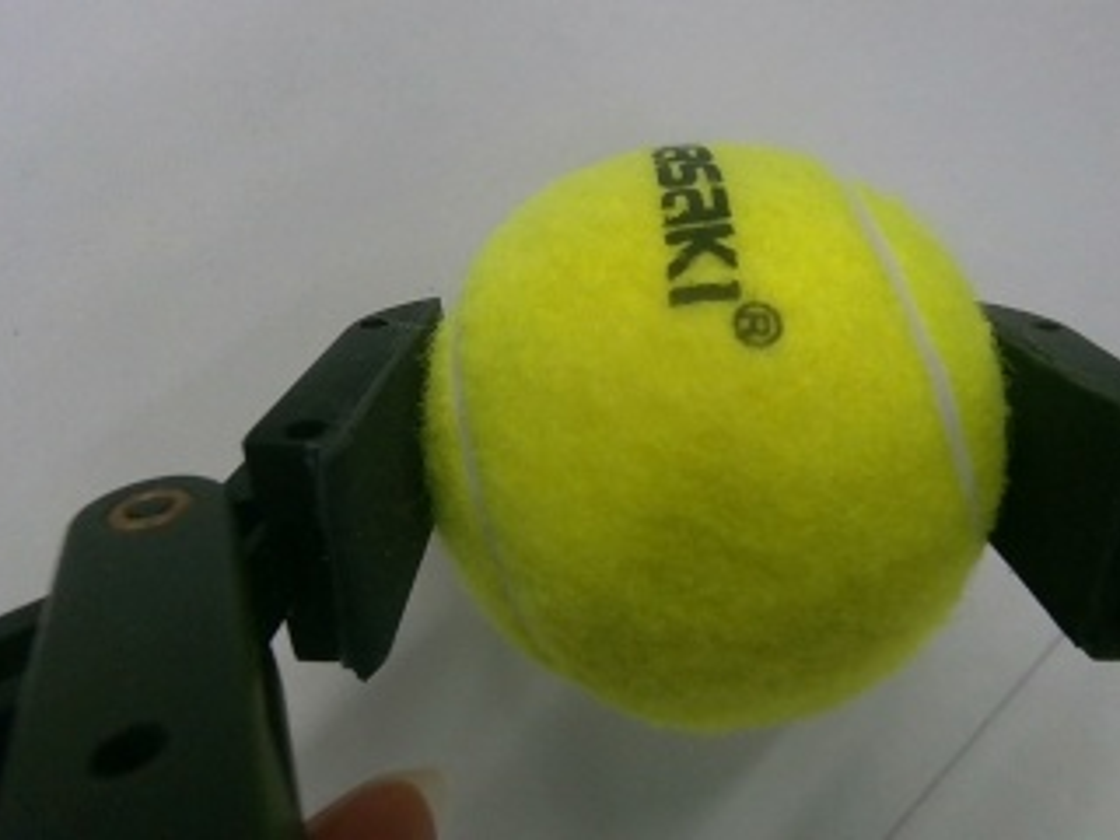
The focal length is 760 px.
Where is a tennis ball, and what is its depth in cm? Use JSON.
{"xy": [715, 411], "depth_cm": 7.2}
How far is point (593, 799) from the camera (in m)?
0.117
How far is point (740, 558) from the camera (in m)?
0.074
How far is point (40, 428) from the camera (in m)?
0.118
